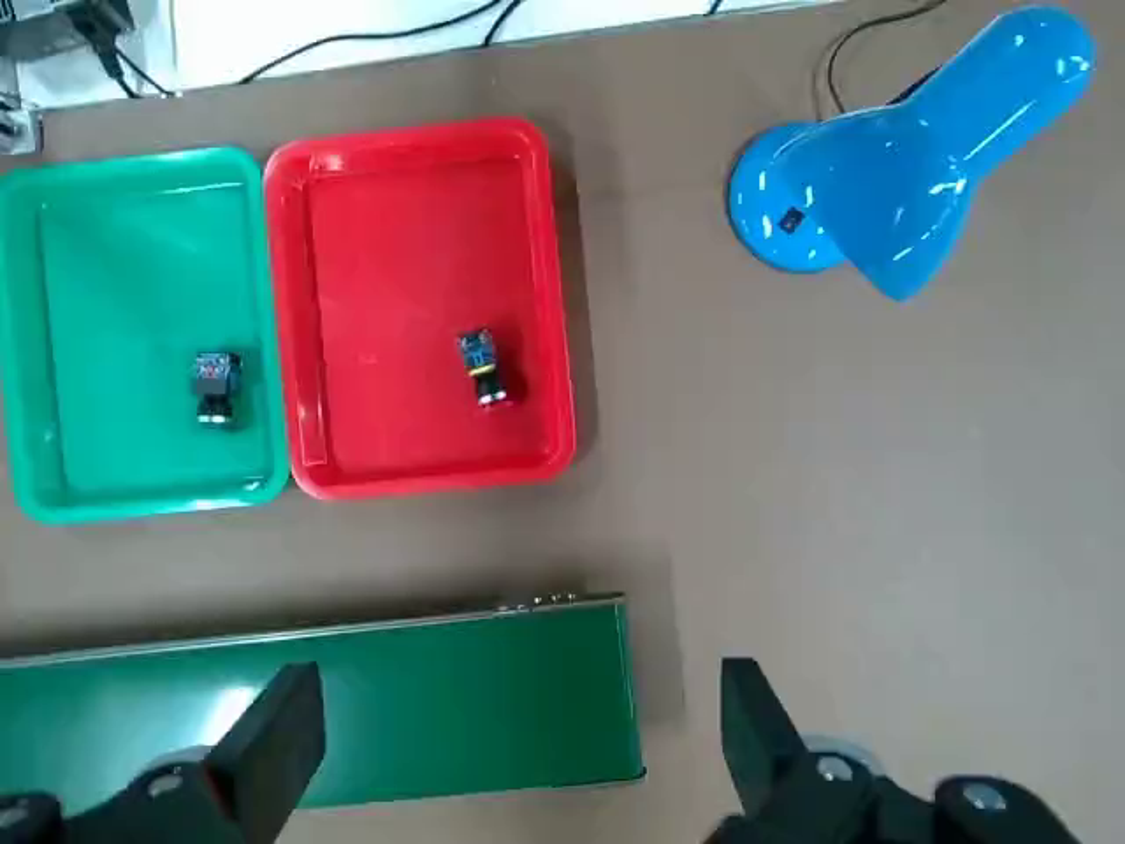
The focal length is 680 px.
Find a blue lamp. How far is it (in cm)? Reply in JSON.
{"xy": [869, 189], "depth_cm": 33.7}
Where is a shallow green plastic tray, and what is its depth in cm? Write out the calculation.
Location: (134, 264)
Edges: (119, 159), (153, 513)
Apparent size = sqrt((153 - 119)^2 + (513 - 159)^2) = 356 px
Actual size: about 32.9 cm
Depth = focal length * actual size / apparent size = 680 * 32.9 / 356 = 62.8 cm
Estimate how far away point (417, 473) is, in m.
0.637
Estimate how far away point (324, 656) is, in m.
0.584
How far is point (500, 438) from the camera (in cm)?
64.4
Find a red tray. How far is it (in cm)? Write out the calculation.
Location: (412, 236)
Edges: (402, 130), (437, 487)
Apparent size = sqrt((437 - 402)^2 + (487 - 130)^2) = 359 px
Actual size: about 32.6 cm
Depth = focal length * actual size / apparent size = 680 * 32.6 / 359 = 61.7 cm
